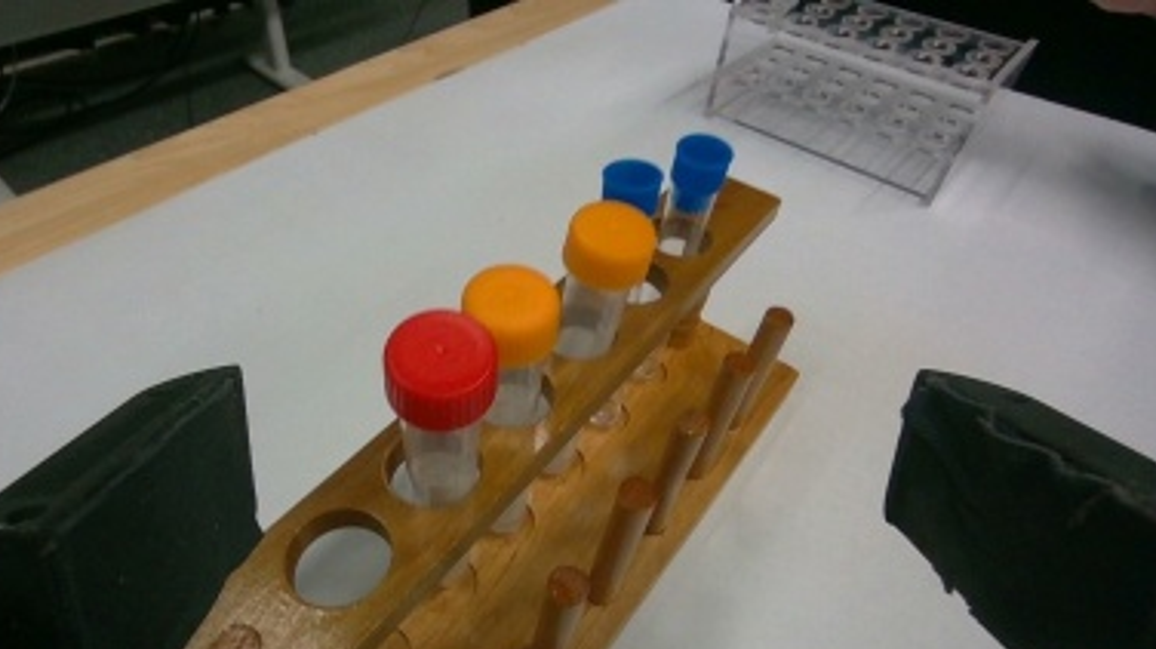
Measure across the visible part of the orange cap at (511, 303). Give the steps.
True size ≈ 2.1 cm
Edge pixels: (489, 270), (546, 354)
Apparent size = √((546 − 489)² + (354 − 270)²) = 102 px
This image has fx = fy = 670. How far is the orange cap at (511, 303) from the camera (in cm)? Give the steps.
Depth = focal length × true size ÷ apparent size = 670 × 2.1 ÷ 102 = 13.8 cm
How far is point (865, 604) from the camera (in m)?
0.23
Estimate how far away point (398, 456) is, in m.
0.16
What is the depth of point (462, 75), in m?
0.48
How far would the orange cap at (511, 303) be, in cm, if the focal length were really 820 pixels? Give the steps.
Depth = focal length × true size ÷ apparent size = 820 × 2.1 ÷ 102 = 16.9 cm
